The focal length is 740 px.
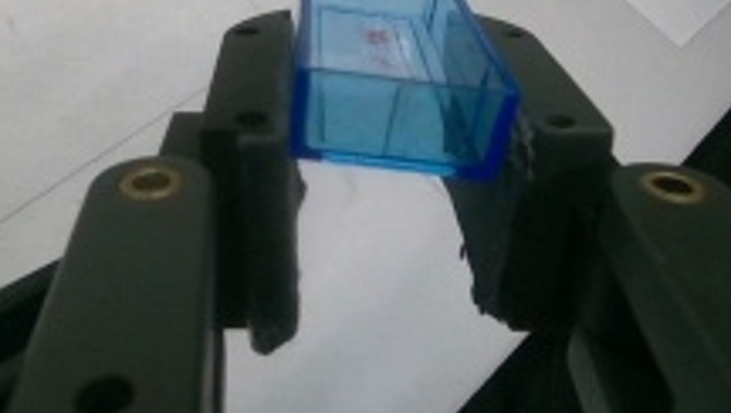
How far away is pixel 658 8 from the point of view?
0.256 metres

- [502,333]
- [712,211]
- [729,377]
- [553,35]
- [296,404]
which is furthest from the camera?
[553,35]

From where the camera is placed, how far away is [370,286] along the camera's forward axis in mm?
190

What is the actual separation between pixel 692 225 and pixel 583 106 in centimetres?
2.3

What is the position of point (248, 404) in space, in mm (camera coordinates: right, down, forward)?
(-27, 45, 171)

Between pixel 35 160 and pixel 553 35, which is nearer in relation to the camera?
pixel 35 160

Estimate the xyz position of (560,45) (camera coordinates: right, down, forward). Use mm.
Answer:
(63, -52, 239)

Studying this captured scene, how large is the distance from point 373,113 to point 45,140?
12.5 cm

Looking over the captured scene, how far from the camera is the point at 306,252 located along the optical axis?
0.189 metres

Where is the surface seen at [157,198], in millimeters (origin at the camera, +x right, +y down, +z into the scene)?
(-22, -1, 76)

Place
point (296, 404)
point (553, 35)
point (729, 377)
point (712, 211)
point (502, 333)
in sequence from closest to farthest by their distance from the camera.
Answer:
1. point (729, 377)
2. point (712, 211)
3. point (296, 404)
4. point (502, 333)
5. point (553, 35)

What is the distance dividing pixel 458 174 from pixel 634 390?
3.2 centimetres

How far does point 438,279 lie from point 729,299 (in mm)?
130

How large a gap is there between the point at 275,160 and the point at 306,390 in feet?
0.339

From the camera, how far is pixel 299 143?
93mm

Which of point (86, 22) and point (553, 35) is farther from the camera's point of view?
point (553, 35)

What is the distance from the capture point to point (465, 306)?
194 millimetres

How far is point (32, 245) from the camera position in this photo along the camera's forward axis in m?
0.173

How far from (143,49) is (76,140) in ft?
0.111

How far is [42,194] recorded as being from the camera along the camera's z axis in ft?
0.586

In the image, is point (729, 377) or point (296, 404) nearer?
point (729, 377)

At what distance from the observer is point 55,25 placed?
0.652ft

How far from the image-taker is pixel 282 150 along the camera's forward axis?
0.084m
